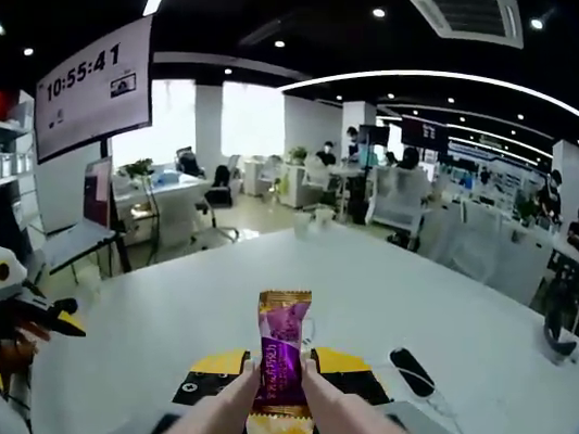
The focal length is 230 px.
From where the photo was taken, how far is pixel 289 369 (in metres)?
0.101

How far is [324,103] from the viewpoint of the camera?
6.013 meters

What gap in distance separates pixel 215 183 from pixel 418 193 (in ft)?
6.570

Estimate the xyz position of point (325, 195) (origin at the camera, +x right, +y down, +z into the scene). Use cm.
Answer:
(62.4, -37.4, 398.1)

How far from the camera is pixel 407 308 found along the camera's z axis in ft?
1.567

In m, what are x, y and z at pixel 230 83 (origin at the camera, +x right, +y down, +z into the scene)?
(-1.271, -3.070, 4.452)

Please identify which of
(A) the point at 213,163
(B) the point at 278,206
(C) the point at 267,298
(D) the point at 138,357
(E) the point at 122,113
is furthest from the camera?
(A) the point at 213,163

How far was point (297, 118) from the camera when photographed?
18.516 feet

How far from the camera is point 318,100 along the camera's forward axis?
5851 mm

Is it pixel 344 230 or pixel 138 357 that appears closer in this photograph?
pixel 138 357

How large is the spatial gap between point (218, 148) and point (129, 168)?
270.7 cm

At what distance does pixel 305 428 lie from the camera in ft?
0.669

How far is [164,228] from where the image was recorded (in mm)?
2421

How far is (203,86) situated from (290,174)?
2.776 meters

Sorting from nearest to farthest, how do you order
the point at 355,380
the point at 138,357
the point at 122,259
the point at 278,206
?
the point at 355,380 < the point at 138,357 < the point at 122,259 < the point at 278,206

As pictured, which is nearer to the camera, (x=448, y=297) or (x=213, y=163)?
(x=448, y=297)

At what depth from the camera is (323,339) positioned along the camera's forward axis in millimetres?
394

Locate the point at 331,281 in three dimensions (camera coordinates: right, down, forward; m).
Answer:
(0.115, 0.172, 0.595)

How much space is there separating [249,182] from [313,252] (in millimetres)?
4122

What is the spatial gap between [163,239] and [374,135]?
11.232 feet

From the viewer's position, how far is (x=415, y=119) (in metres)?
2.194

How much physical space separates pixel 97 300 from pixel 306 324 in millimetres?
541

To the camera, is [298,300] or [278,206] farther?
[278,206]
